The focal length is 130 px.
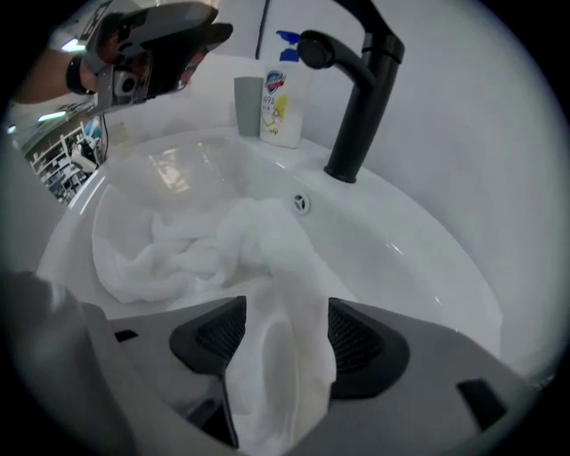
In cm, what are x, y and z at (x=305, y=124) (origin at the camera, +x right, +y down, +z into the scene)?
(4.5, -24.0, 25.2)

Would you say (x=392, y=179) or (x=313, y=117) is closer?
(x=392, y=179)

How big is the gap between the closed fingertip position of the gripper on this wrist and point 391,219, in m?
0.129

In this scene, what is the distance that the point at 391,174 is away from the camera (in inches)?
6.84

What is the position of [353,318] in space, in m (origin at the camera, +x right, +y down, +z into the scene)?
(0.036, 0.047, 0.060)

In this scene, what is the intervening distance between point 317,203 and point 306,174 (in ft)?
0.137

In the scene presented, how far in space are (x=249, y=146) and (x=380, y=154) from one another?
0.223 m

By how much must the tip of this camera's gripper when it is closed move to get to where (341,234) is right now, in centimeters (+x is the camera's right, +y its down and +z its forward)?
(6.4, -5.0, 2.6)

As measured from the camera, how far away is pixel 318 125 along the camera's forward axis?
233 millimetres

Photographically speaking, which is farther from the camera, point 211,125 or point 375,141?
point 211,125

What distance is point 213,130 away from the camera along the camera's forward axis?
11.81 inches

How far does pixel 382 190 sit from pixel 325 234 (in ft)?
0.324

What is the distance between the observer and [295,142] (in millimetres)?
210

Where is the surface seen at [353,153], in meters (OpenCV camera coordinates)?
(0.078, -0.091, 0.134)

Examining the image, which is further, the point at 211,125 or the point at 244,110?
the point at 211,125

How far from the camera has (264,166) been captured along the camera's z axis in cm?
19.0

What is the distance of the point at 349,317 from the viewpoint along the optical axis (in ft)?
0.207

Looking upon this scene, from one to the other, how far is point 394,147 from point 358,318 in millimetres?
239

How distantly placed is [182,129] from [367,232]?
49.8 centimetres

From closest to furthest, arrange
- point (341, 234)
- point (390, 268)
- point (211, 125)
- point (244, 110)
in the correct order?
point (390, 268) < point (341, 234) < point (244, 110) < point (211, 125)

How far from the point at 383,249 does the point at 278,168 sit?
15.6cm

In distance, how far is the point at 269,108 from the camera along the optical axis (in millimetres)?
175

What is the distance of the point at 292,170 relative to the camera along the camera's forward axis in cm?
16.0

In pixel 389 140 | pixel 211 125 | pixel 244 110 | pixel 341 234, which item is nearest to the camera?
pixel 341 234

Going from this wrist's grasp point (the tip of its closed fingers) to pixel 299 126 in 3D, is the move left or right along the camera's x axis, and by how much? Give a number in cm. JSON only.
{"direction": "right", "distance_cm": 3.0}

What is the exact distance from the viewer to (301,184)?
6.03 inches
